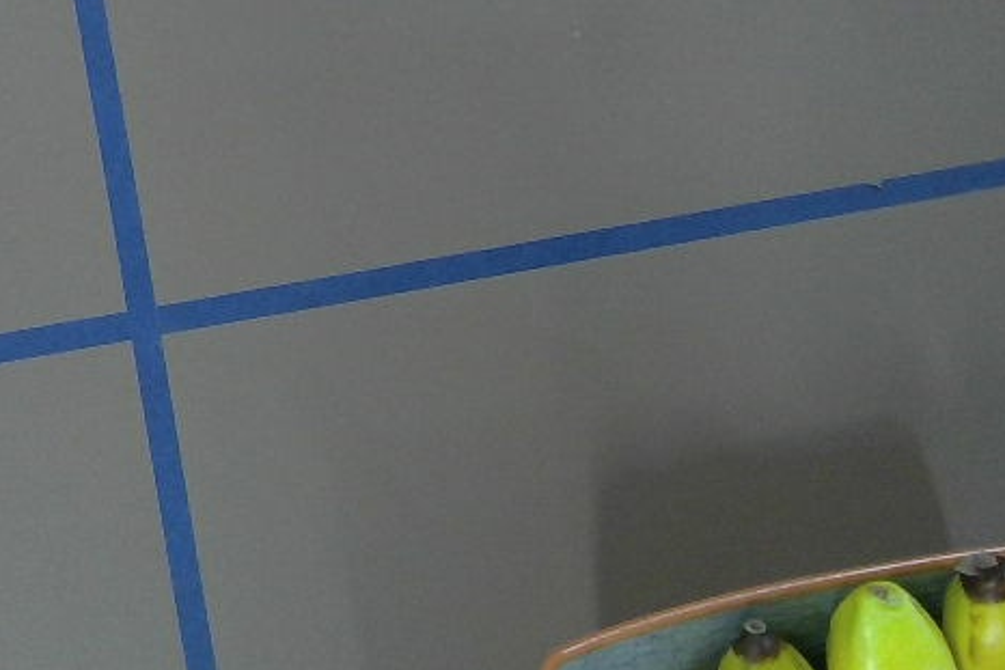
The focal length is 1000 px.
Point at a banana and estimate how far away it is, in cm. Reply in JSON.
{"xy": [995, 625], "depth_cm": 28.5}
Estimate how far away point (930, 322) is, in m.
0.367
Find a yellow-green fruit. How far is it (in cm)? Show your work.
Pixel: (889, 660)
Edge pixels: (827, 652), (950, 652)
Size in the image = 950 - 827 = 123 px
Real size ≈ 3.3 cm
Distance = focal length · real size / size in the image = 1000 · 3.3 / 123 = 26.8 cm
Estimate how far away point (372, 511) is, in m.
0.354
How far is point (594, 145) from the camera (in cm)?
36.0
